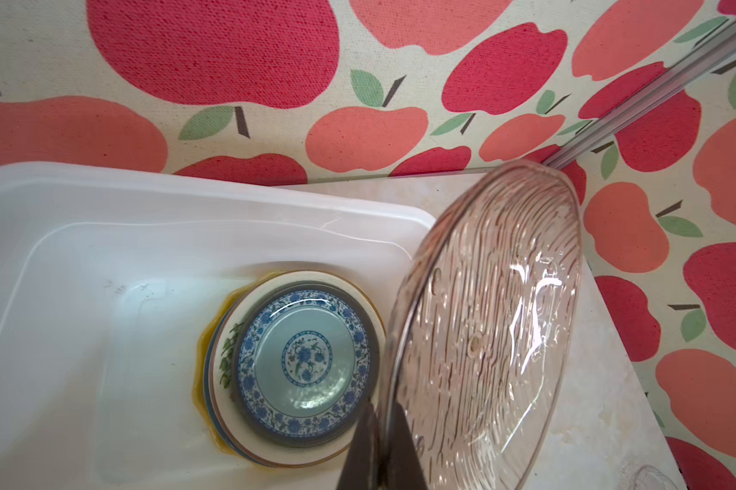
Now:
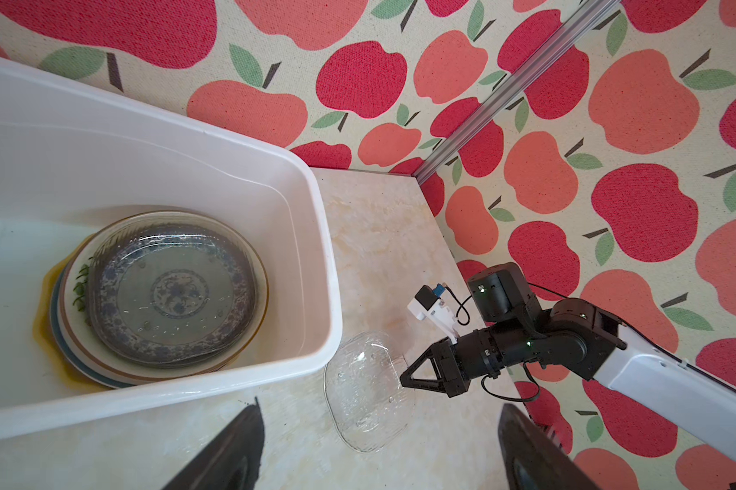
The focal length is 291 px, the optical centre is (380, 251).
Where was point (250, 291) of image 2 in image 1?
[371, 352]
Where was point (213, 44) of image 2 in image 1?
[334, 74]
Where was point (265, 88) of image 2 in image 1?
[385, 107]
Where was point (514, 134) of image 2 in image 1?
[724, 112]
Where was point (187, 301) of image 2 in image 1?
[314, 366]
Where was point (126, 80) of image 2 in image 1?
[252, 128]
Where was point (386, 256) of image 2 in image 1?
hidden
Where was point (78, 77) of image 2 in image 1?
[213, 138]
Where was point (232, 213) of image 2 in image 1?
[352, 264]
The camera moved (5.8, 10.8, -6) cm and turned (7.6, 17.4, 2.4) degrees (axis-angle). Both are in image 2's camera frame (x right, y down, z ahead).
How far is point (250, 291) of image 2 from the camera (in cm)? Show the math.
In image 1: (371, 352)
Lens distortion: small
Without the rotation = (371, 352) rotated by (-7.6, -17.4, -2.4) degrees = (281, 408)
Parallax in y = 408 - 291 = 117 px
Pixels from centre = 408 - 251 = 157 px
Depth = (focal length * move down - pixels from centre * move ahead) / parallax = (291 * 10.8 - 157 * (-6)) / 117 = (3142.8 - (-942)) / 117 = 4084.8 / 117 = 34.9 cm
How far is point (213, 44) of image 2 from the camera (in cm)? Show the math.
In image 1: (334, 74)
Lens distortion: small, but non-square pixels can throw off triangulation
Depth: about 35.8 cm
